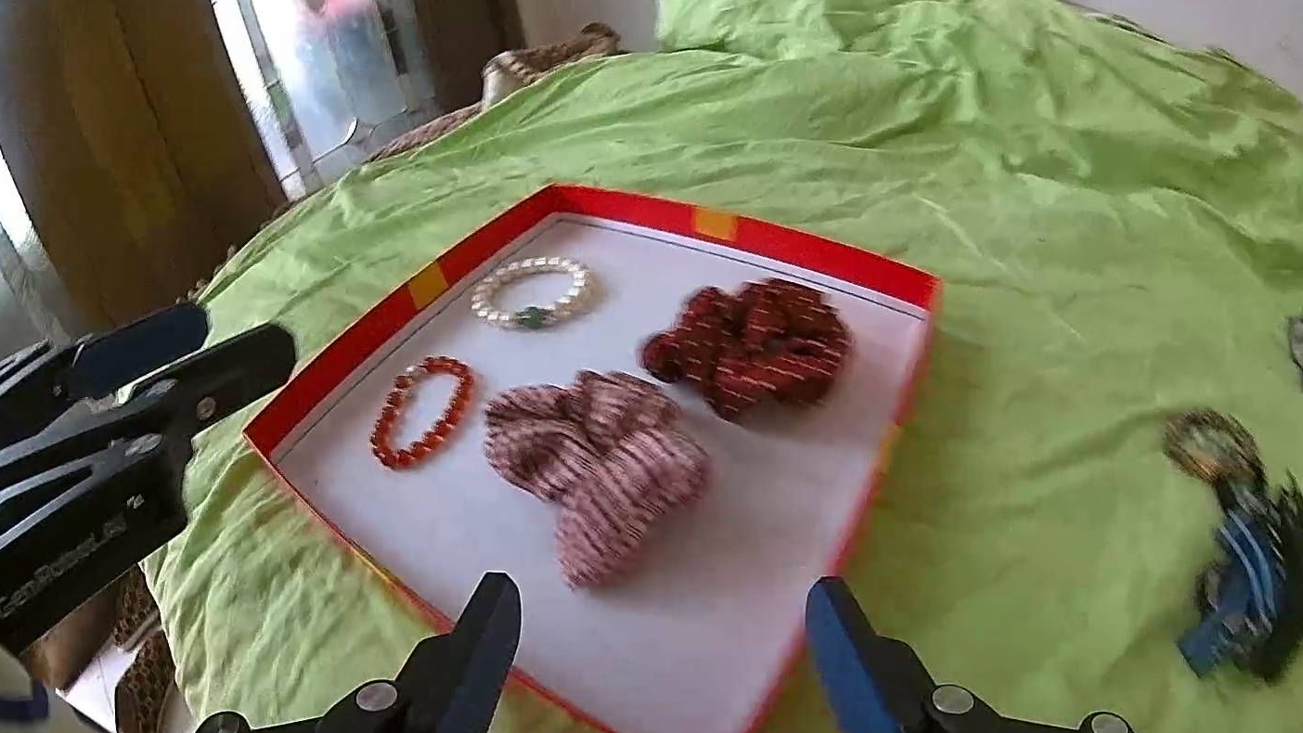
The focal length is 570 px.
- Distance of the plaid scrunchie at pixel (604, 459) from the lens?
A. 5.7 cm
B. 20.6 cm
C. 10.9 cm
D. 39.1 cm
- B
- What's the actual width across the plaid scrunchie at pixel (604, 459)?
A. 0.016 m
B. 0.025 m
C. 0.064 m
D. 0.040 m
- C
